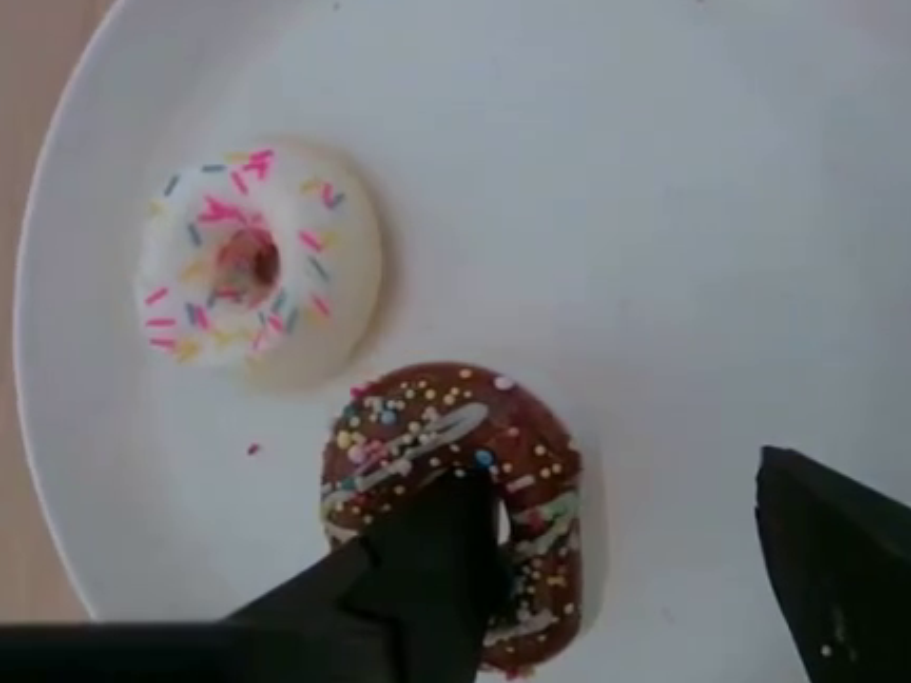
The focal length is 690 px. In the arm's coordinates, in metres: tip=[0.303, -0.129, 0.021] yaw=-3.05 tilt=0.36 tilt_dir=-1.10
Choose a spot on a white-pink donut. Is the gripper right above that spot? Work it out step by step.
White-pink donut: at (258, 262)
Going straight down, the gripper lands at: (627, 442)
Error right in the image ≈ -0.078 m
Error up in the image ≈ 0.036 m
Image right, in the arm's axes = (cos(yaw), sin(yaw)) = (cos(-3.05), sin(-3.05)) = (-0.996, -0.091)
Image up, in the arm's axes = (-sin(yaw), cos(yaw)) = (0.091, -0.996)
Move = error right * image right + error up * image up = -0.078 * (-0.996, -0.091) + 0.036 * (0.091, -0.996) = (0.081, -0.029) m
Target = tip + move = (0.303, -0.129) + (0.081, -0.029) = (0.384, -0.158) m
Length of the move = sqrt(0.081^2 + (-0.029)^2) = 0.086 m
Lined up (within 0.02 m)? 0.086 >= 0.02, so no
